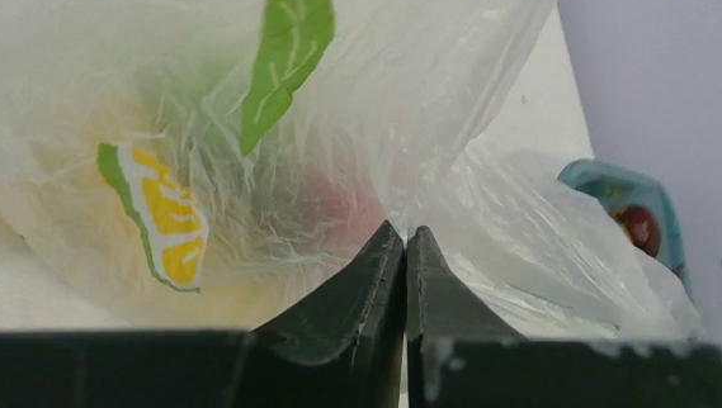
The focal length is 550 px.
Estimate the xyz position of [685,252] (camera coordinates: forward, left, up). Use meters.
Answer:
(0.747, -0.470, -0.072)

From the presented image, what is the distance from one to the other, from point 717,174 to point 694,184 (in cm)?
3.3

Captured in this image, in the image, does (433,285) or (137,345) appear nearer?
(137,345)

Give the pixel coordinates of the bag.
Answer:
[272,50]

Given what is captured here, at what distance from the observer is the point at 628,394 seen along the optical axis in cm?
3.0

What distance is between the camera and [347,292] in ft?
0.316

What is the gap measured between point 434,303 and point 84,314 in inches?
10.18

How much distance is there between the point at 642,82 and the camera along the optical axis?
754 mm

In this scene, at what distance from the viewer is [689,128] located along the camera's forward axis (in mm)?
719

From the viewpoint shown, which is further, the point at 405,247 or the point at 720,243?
the point at 720,243

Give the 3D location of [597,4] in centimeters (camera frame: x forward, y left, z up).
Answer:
(78.6, -36.1, 30.5)

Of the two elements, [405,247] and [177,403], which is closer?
[177,403]

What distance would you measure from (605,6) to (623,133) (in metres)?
0.195

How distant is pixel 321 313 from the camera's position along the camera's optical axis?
87 mm

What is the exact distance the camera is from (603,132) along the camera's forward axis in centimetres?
80.3

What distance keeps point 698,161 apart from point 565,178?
11.68 inches

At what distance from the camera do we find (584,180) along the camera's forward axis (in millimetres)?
598

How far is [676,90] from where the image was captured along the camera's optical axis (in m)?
0.723
